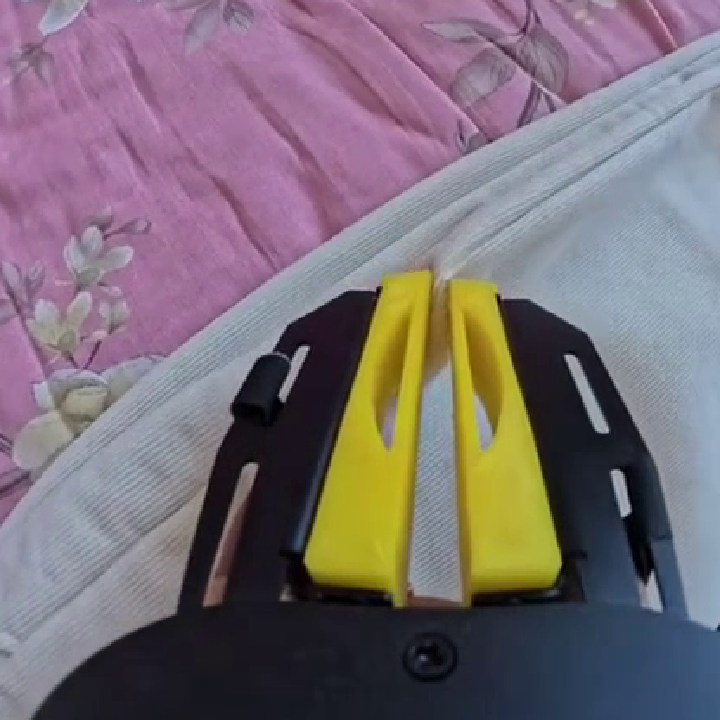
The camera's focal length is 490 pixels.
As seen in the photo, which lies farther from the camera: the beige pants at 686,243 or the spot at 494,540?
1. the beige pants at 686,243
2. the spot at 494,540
1
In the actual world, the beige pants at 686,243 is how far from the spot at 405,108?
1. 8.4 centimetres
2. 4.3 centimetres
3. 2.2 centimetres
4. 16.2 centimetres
4
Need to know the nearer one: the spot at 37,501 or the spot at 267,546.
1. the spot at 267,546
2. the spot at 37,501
1
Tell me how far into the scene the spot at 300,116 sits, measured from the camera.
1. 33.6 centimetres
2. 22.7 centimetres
2
